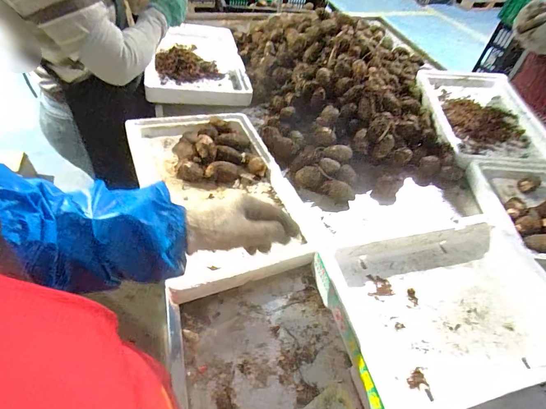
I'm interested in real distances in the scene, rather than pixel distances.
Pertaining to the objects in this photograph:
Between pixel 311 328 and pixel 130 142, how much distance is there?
56.8cm

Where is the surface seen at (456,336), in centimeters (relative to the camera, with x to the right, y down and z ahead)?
(29.8, 21.5, 51.8)

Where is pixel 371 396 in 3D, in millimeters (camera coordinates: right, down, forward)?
(131, 255, 421)

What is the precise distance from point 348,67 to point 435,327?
2.209 feet

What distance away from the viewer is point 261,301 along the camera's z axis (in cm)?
55.8

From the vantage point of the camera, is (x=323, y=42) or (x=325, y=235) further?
(x=323, y=42)

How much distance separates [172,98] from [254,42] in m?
0.439

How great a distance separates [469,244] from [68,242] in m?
0.682

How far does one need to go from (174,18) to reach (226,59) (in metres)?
0.286

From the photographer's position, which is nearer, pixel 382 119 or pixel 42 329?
pixel 42 329

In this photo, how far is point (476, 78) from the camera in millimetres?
1031

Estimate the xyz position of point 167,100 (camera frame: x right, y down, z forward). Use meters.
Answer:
(-0.300, -0.295, 0.901)

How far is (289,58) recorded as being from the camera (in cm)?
100.9

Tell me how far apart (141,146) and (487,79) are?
1060mm

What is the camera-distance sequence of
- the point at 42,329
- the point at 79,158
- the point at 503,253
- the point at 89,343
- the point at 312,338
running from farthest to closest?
1. the point at 79,158
2. the point at 503,253
3. the point at 312,338
4. the point at 89,343
5. the point at 42,329

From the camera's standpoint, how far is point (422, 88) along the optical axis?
3.327ft

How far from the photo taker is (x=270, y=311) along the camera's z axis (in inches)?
21.50

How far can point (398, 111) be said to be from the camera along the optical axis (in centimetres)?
85.0

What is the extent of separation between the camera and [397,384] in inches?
18.39

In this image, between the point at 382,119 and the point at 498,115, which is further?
the point at 498,115

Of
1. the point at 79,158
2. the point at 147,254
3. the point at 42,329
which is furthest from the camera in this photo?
the point at 79,158

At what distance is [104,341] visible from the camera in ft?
0.761

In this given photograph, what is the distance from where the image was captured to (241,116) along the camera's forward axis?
2.804 feet
